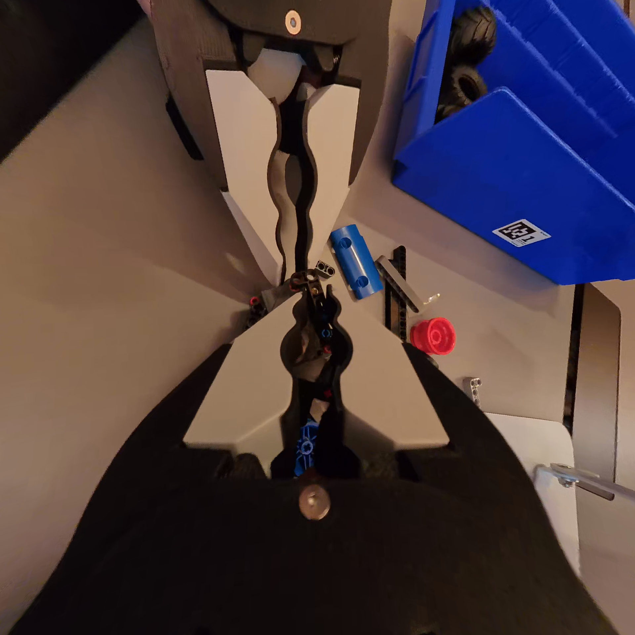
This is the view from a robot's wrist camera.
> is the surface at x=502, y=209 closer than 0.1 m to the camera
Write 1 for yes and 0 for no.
0
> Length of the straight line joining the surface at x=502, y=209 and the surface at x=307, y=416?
about 0.239 m
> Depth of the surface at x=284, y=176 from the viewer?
about 0.201 m
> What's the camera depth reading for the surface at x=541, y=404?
about 0.283 m
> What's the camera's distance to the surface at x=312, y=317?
about 0.145 m
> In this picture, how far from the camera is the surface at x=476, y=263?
about 0.273 m
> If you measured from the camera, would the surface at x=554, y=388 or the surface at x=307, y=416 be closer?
the surface at x=307, y=416
